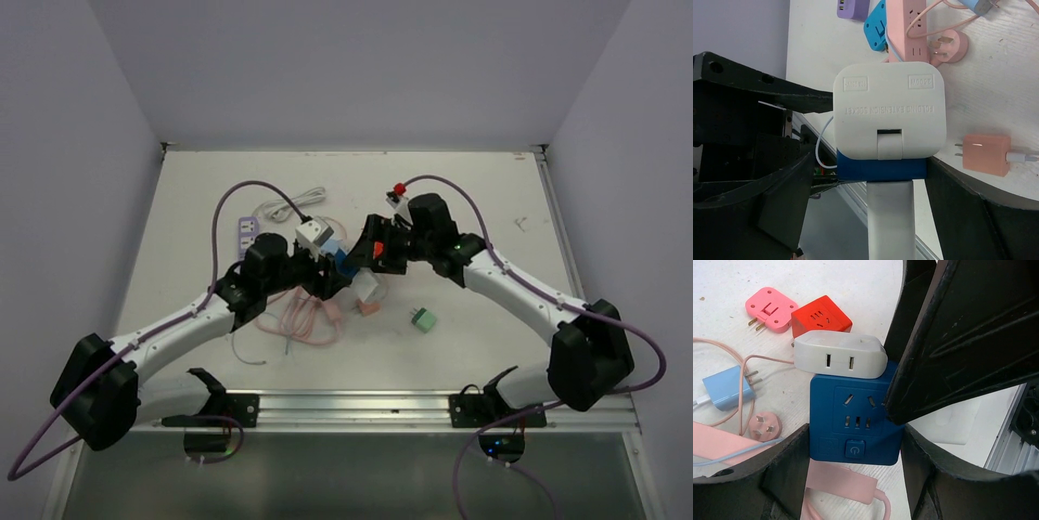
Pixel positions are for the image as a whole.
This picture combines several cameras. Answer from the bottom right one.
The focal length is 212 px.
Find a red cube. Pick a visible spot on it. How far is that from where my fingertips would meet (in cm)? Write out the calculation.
Where the fingertips would meet: at (857, 426), depth ≈ 14.8 cm
Red cube: at (821, 314), depth ≈ 28.0 cm
Forward = object depth - fingertip depth = 28.0 - 14.8 = 13.2 cm
Right of the fingertips ≈ -5.6 cm
Down from the fingertips ≈ -12.7 cm
Total distance = √(forward² + right² + down²) = √(13.2² + (-5.6)² + (-12.7)²) = 19.2 cm
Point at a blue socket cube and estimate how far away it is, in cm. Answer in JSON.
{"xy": [855, 422], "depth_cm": 12.6}
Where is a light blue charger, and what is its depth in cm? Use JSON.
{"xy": [725, 387], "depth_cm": 24.3}
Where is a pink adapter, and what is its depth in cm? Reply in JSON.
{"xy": [771, 310], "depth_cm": 30.8}
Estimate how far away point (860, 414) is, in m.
0.124
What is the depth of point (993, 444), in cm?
35.9
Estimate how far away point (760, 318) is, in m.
0.300
